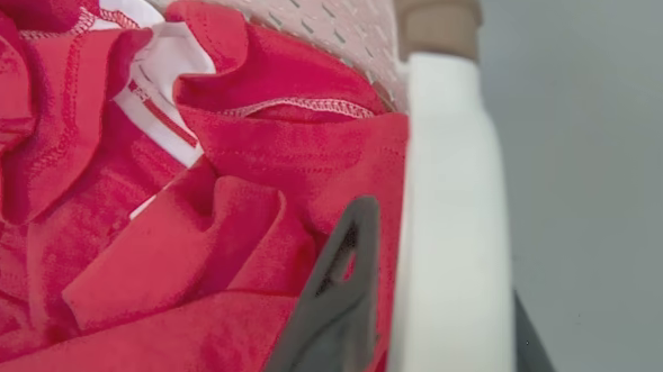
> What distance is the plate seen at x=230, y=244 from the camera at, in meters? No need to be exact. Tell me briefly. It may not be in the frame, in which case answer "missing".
missing
> camera to the spot at x=144, y=90 distance pls
Use meters. No need to be exact. Use a full sentence.
The z-distance from the camera to the spot at x=144, y=90 is 0.18 m.
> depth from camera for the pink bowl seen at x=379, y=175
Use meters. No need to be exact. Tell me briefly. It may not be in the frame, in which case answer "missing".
missing
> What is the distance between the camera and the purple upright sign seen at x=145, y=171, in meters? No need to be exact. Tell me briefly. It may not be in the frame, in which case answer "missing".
missing
